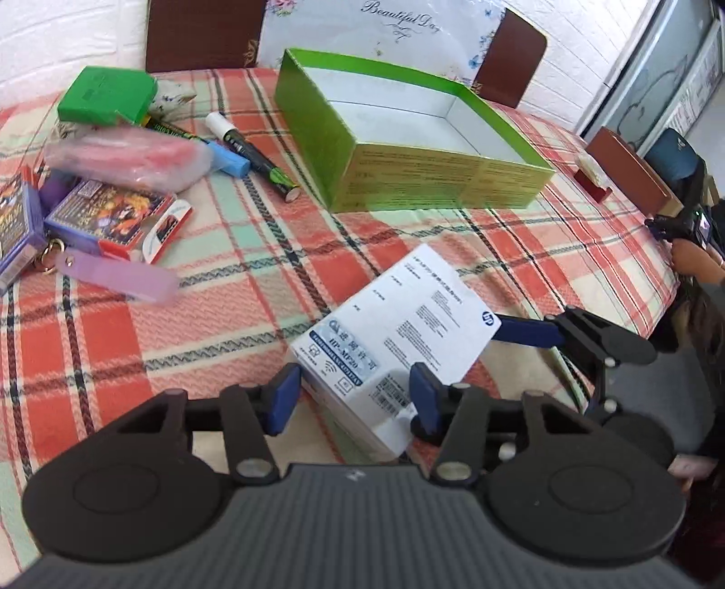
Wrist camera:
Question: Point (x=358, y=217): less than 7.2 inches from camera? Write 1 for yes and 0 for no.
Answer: 0

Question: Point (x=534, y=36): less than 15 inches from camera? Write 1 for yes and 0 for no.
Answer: 0

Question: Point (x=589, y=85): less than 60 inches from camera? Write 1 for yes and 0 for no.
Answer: 1

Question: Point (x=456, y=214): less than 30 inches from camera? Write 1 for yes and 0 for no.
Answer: 1

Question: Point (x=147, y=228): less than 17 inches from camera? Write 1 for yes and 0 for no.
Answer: 1

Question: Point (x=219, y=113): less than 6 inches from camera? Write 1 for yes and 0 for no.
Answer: 0

